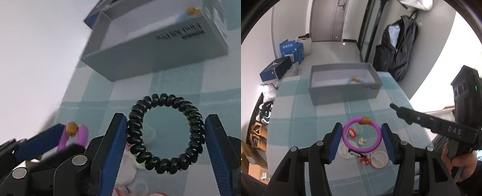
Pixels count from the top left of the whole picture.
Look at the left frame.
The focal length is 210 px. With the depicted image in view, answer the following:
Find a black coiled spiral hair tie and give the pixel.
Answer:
(165, 134)

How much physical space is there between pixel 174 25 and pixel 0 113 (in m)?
0.993

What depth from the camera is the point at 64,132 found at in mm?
193

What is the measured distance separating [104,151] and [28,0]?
1114 mm

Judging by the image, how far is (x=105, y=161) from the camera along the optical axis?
3.34 inches

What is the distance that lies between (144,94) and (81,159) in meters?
0.180

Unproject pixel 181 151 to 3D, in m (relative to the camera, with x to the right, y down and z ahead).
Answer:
(0.055, 0.051, 0.188)

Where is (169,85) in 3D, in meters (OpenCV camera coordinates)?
(0.055, -0.013, 0.233)

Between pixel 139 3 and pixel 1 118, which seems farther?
pixel 1 118

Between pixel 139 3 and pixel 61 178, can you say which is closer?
pixel 61 178

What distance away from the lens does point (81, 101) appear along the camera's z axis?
0.355 metres

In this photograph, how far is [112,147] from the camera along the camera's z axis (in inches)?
3.72

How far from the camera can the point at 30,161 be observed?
0.620 ft

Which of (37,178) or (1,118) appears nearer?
(37,178)

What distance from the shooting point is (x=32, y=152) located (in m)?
0.181

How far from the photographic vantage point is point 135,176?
0.694 ft

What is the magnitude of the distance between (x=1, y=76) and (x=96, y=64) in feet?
2.771

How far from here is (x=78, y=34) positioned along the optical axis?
1.158 metres
